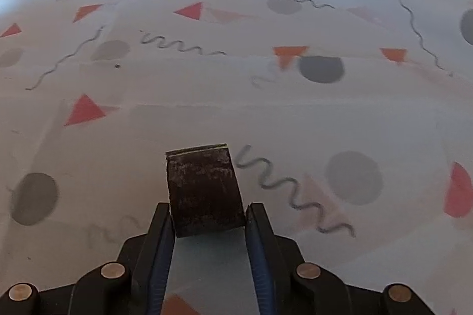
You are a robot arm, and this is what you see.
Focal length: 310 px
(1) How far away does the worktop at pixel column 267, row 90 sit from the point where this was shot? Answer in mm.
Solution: 179 mm or so.
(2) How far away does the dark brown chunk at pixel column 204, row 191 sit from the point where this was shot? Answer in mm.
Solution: 117 mm or so.
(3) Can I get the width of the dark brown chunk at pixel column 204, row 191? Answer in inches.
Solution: Somewhere near 1.1 in.
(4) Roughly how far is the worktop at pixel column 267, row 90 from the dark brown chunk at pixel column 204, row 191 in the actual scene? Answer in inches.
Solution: Just about 3.4 in.
